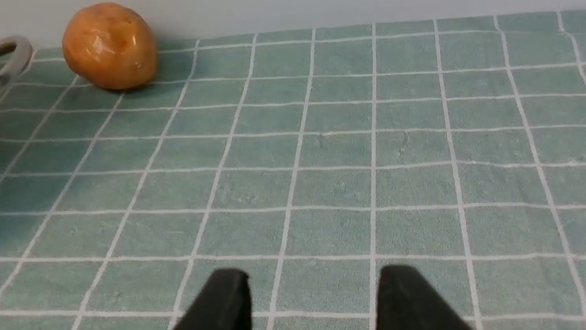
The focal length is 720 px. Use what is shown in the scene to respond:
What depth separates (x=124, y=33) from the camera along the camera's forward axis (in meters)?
0.528

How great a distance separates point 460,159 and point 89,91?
0.952 feet

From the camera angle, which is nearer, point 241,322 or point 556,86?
point 241,322

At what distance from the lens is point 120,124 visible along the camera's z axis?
508 mm

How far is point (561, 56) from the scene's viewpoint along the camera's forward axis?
516 millimetres

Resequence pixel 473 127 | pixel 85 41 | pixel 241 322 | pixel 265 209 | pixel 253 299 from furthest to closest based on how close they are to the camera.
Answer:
pixel 85 41 > pixel 473 127 > pixel 265 209 > pixel 253 299 > pixel 241 322

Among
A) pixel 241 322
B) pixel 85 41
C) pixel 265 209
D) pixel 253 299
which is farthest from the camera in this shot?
pixel 85 41

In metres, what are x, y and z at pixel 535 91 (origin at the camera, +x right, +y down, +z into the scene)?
(0.162, -0.049, 0.482)

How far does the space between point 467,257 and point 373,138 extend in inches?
4.67

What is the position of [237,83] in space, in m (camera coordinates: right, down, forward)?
(-0.042, -0.061, 0.536)

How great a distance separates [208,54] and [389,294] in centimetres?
49.3

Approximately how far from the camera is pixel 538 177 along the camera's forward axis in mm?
409

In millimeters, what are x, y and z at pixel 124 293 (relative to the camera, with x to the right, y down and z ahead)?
(-87, 66, 373)

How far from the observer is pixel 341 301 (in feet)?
1.148

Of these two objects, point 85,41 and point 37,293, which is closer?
point 37,293

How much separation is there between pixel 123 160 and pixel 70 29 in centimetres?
12.9

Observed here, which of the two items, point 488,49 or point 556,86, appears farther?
point 488,49

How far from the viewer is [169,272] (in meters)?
0.381

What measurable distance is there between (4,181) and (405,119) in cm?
26.4

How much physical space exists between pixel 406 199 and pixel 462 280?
6.7 cm

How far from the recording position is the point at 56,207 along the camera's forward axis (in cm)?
43.9

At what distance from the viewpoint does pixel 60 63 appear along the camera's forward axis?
599 millimetres

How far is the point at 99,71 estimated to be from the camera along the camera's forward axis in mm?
525
